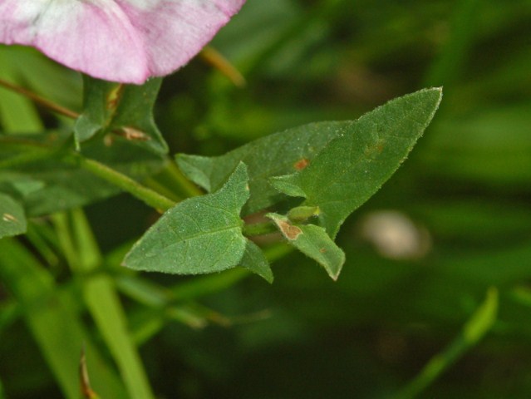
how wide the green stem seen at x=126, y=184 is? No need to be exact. 2 mm
